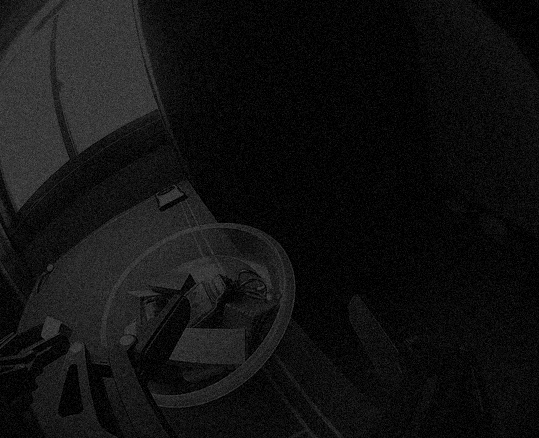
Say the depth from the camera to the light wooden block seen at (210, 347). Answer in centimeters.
13.4

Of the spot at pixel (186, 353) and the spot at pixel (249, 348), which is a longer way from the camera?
spot at pixel (249, 348)

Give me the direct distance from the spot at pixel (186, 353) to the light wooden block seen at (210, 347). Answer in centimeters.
2.0

